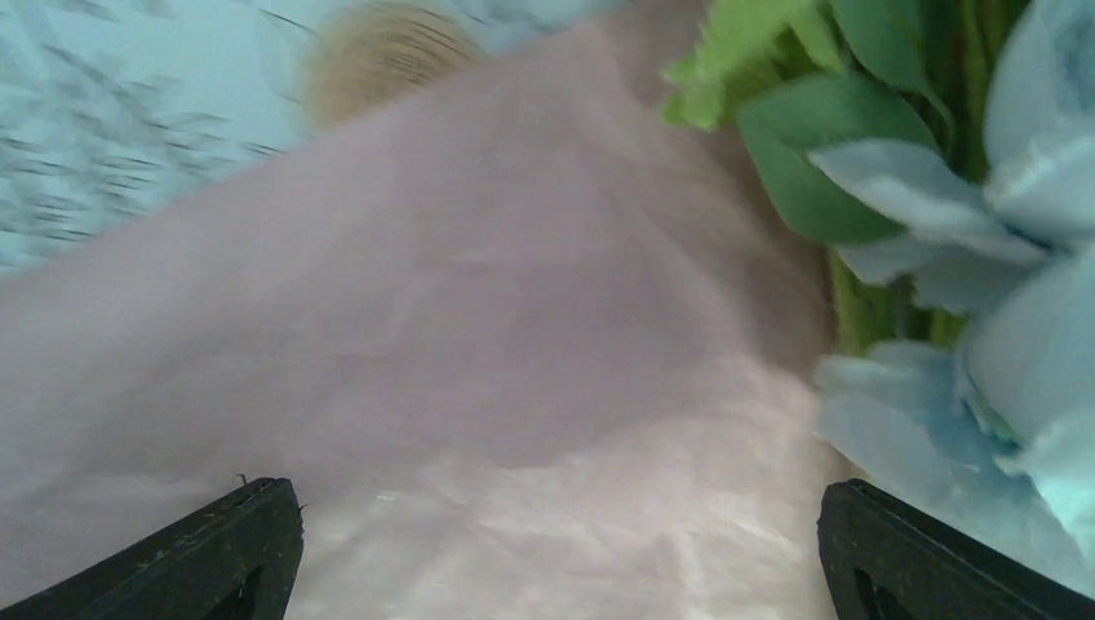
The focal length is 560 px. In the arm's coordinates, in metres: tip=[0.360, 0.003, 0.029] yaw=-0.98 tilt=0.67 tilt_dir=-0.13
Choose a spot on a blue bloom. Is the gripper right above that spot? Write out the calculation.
Blue bloom: pixel (963, 426)
Spot straight below the gripper: (508, 479)
Offset right in the image: about 0.061 m
Offset up in the image: about 0.013 m
Image right, in the arm's axes = (cos(yaw), sin(yaw)) = (cos(-0.98), sin(-0.98)) = (0.557, -0.830)
Image up, in the arm's axes = (-sin(yaw), cos(yaw)) = (0.830, 0.557)
Move = offset right * image right + offset up * image up = 0.061 * (0.557, -0.830) + 0.013 * (0.830, 0.557) = (0.045, -0.043) m
Goal = tip + move = (0.360, 0.003) + (0.045, -0.043) = (0.405, -0.040) m
Distance to move = sqrt(0.045^2 + (-0.043)^2) = 0.062 m
Lined up (within 0.02 m)? 0.062 >= 0.02, so no
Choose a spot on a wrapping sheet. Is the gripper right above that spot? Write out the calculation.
Wrapping sheet: pixel (473, 322)
Spot straight below the gripper: (508, 479)
Offset right in the image: about -0.007 m
Offset up in the image: about 0.033 m
Image right, in the arm's axes = (cos(yaw), sin(yaw)) = (cos(-0.98), sin(-0.98)) = (0.557, -0.830)
Image up, in the arm's axes = (-sin(yaw), cos(yaw)) = (0.830, 0.557)
Move = offset right * image right + offset up * image up = -0.007 * (0.557, -0.830) + 0.033 * (0.830, 0.557) = (0.023, 0.024) m
Goal = tip + move = (0.360, 0.003) + (0.023, 0.024) = (0.383, 0.027) m
Distance to move = sqrt(0.023^2 + 0.024^2) = 0.033 m
Lined up (within 0.02 m)? 0.033 >= 0.02, so no
